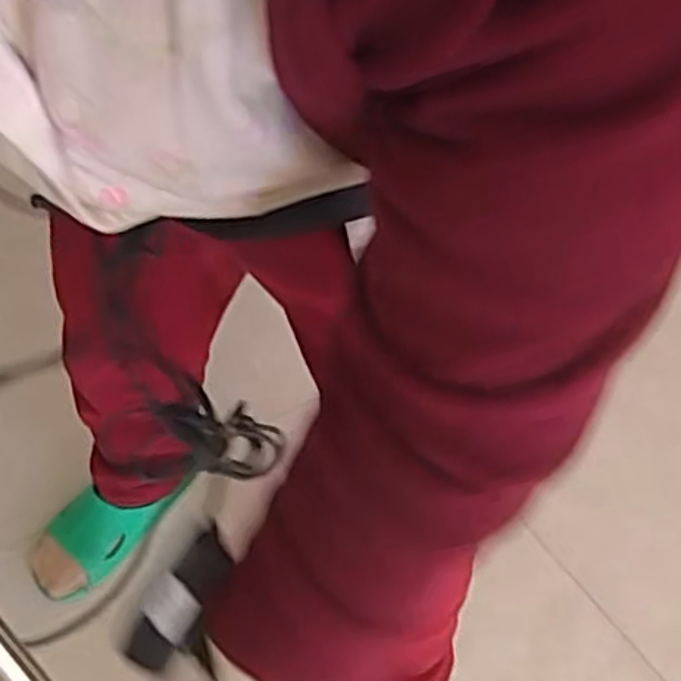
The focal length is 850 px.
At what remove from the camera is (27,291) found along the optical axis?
151.9cm

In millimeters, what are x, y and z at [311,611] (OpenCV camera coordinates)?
(-12, 111, 351)

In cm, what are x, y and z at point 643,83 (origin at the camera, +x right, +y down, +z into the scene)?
(6.5, -5.6, 18.1)

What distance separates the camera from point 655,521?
3.895 feet

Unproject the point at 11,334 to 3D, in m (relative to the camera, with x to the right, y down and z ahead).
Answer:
(-0.576, -0.011, 1.484)

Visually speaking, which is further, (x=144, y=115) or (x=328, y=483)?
(x=328, y=483)

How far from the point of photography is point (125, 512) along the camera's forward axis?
3.459 feet

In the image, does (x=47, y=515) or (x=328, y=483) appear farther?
(x=47, y=515)

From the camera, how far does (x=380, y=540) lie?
0.32 m

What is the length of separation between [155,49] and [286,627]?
23.9 cm

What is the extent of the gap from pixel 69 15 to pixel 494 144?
0.403 ft

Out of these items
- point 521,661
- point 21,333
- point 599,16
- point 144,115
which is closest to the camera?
point 599,16

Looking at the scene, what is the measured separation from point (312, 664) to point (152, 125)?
223 millimetres

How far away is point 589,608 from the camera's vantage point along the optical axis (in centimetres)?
107.8

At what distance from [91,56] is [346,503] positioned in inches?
7.35

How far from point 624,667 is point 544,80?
3.275 feet

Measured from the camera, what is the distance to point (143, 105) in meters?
0.25

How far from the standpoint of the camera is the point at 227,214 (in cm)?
35.4

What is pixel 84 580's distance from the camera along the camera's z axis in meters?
1.04

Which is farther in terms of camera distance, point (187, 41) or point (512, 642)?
point (512, 642)

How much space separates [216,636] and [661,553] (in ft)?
3.05

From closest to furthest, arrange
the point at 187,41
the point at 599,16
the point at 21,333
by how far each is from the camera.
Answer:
the point at 599,16, the point at 187,41, the point at 21,333

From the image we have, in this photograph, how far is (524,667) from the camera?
1.01m
